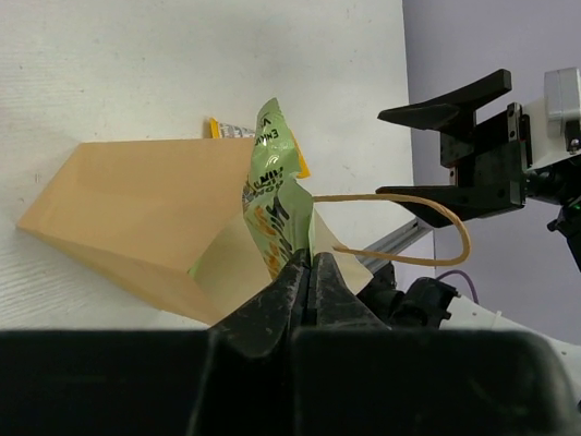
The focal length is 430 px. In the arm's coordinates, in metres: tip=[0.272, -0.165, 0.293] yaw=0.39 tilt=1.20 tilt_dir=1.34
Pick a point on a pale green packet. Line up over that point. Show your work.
Pale green packet: at (278, 207)
Where the gripper would land: (76, 236)
Error right in the picture ≈ -0.005 m, ignoring height (the point only appears right of the landing spot because of the viewpoint)
Error up in the picture ≈ 0.018 m
Picture right, in the arm's axes = (cos(yaw), sin(yaw)) = (cos(0.39), sin(0.39)) = (0.925, 0.380)
Picture up, in the arm's axes = (-sin(yaw), cos(yaw)) = (-0.380, 0.925)
Move = error right × picture right + error up × picture up = -0.005 × (0.925, 0.380) + 0.018 × (-0.380, 0.925) = (-0.011, 0.015) m
Goal = tip + move = (0.272, -0.165) + (-0.011, 0.015) = (0.261, -0.150) m
Distance to move = √((-0.011)² + 0.015²) = 0.019 m
Lined up to begin with (within 0.02 m)? 0.019 < 0.02, so yes
